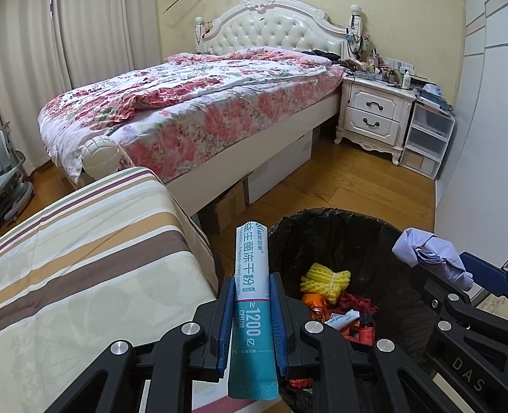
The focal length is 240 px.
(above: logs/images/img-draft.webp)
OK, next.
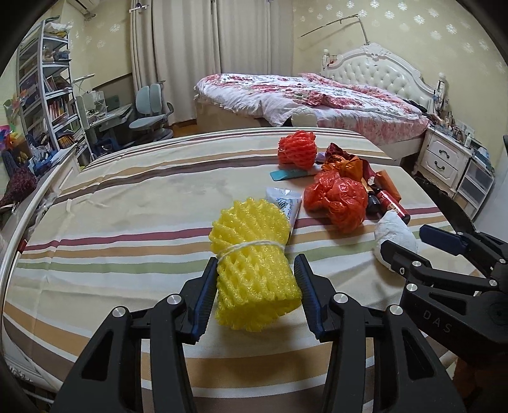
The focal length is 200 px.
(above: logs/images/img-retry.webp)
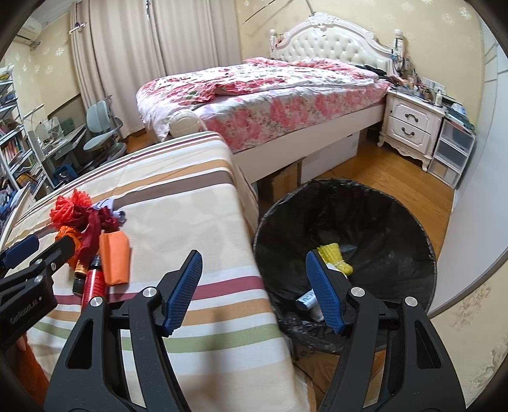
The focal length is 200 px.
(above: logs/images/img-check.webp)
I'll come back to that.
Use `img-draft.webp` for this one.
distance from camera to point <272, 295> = 4.0 inches
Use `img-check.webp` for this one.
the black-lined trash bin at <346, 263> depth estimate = 11.9 inches
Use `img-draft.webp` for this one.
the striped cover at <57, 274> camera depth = 6.5 inches
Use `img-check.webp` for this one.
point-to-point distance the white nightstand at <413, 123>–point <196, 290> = 69.3 inches
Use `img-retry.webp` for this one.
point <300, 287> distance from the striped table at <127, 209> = 9.6 inches
